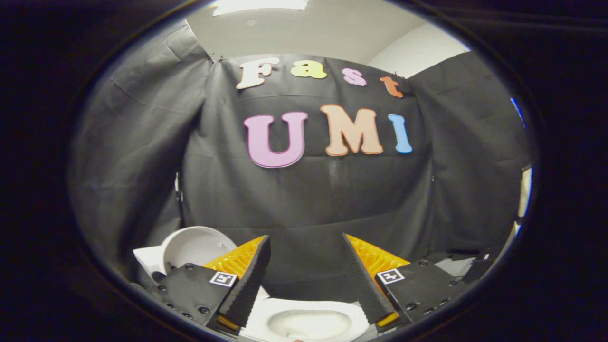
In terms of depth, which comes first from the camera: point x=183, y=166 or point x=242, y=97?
point x=183, y=166
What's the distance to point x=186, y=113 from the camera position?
51.1 cm
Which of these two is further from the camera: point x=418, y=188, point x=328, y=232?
point x=418, y=188
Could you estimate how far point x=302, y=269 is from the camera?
60.9 cm
